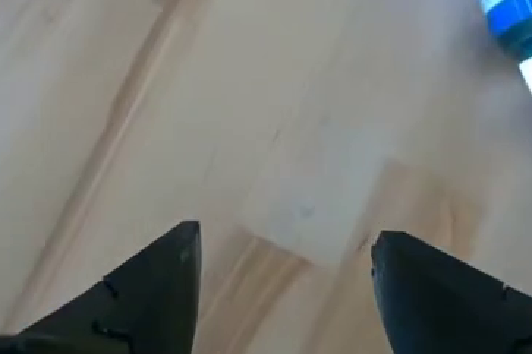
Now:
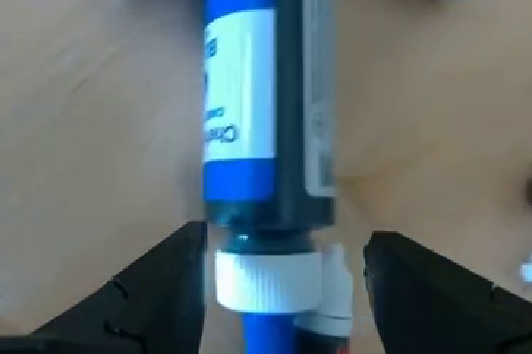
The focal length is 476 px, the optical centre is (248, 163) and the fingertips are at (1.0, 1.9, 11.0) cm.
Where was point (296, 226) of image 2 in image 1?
out of view
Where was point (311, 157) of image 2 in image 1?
out of view
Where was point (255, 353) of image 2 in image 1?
out of view
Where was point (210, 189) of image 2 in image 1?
[500, 24]
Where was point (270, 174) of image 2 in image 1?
out of view
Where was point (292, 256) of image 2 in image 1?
out of view
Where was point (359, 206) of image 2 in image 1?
out of view
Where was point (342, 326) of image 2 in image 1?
out of view
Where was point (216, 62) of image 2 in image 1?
out of view
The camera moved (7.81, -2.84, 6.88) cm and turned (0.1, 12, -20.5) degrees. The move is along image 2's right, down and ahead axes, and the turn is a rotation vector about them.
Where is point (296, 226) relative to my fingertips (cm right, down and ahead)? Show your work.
In image 1: out of view, so can't triangulate
Estimated depth ≈ 11.3 cm
Right of the camera = (x - centre x) * depth / focal length = (296 - 248) * 11.3 / 476 = 1.1 cm
Down from the camera = (y - centre y) * depth / focal length = (226 - 163) * 11.3 / 476 = 1.5 cm
From the fingertips = (right, down, depth) - fingertips = (1.1, 1.5, 11.3) - (1.0, 1.9, 11.0) = (0.1, -0.4, 0.3) cm
Between the fingers? yes
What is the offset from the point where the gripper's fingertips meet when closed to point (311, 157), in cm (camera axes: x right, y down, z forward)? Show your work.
In image 1: out of view, so can't triangulate
Estimated depth ≈ 11.3 cm
Right of the camera = (x - centre x) * depth / focal length = (311 - 248) * 11.3 / 476 = 1.5 cm
Down from the camera = (y - centre y) * depth / focal length = (157 - 163) * 11.3 / 476 = -0.1 cm
From the fingertips = (right, down, depth) - fingertips = (1.5, -0.1, 11.3) - (1.0, 1.9, 11.0) = (0.5, -2.0, 0.3) cm
Between the fingers? no
